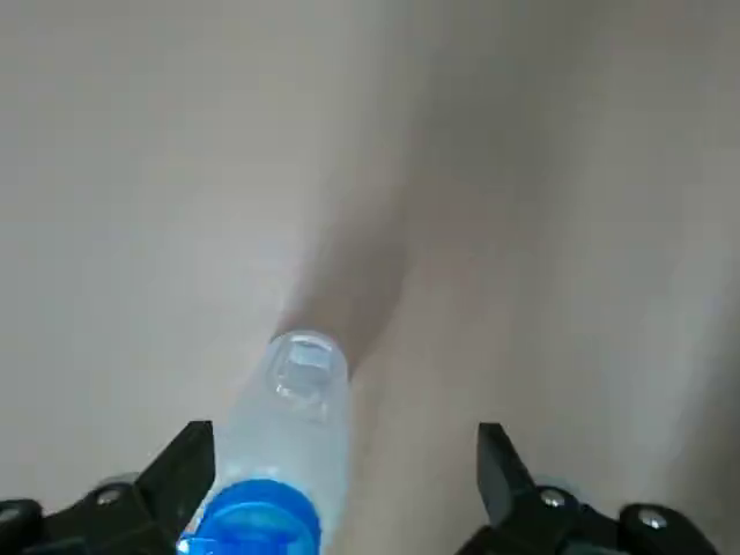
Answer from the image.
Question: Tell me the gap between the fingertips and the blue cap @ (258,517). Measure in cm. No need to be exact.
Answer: 10 cm

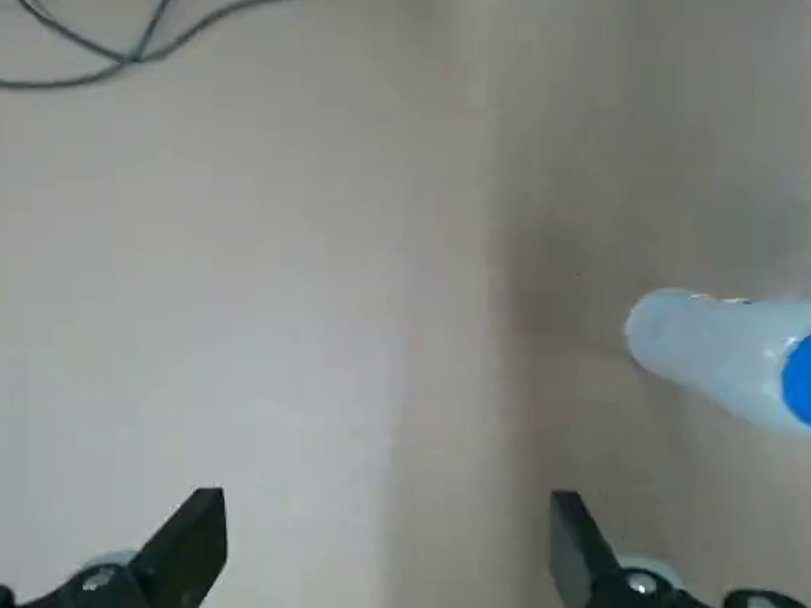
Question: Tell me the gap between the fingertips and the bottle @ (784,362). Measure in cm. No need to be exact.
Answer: 28 cm

